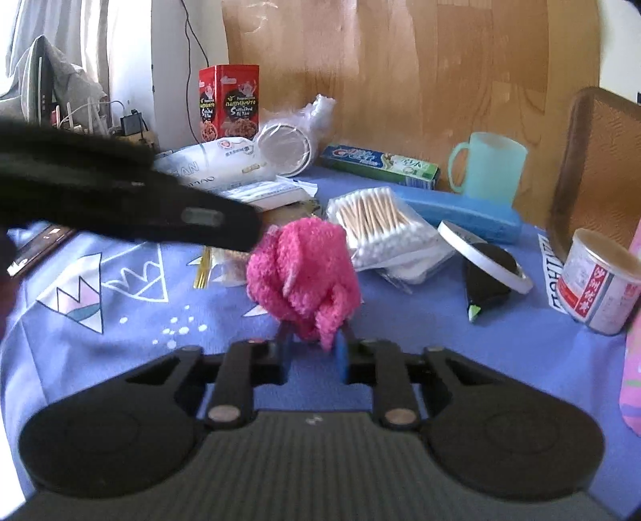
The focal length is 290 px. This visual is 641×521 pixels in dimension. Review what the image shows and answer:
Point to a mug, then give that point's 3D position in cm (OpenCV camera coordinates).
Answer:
(486,165), at (21.4, -11.2, 31.0)

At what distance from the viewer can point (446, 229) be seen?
20.0 centimetres

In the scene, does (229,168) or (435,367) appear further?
(229,168)

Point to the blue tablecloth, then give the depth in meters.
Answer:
(421, 332), 0.168 meters

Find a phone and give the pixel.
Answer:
[39,245]

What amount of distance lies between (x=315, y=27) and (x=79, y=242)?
530mm

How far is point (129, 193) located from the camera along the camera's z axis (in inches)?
2.80

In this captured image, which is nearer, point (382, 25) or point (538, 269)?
point (538, 269)

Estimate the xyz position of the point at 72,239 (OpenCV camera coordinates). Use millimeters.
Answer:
(-296, -22, 284)

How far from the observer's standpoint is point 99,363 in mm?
141

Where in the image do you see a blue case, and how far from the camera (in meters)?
(460, 208), 0.275 meters

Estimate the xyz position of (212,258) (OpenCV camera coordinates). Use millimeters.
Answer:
(-73, 1, 212)

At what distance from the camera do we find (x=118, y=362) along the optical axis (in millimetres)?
143

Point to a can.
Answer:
[601, 280]

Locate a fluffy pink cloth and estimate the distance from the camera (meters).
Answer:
(303, 277), 0.133 meters

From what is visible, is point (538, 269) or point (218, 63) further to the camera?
point (218, 63)

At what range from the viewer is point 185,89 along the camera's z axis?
66.8 centimetres

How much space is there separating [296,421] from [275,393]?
0.293 feet

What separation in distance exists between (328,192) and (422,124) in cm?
21.2

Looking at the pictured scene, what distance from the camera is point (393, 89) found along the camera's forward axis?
429 millimetres

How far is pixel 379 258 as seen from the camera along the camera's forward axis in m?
0.20

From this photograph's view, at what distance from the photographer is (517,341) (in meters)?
0.15

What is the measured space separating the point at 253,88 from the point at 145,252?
36.7 centimetres
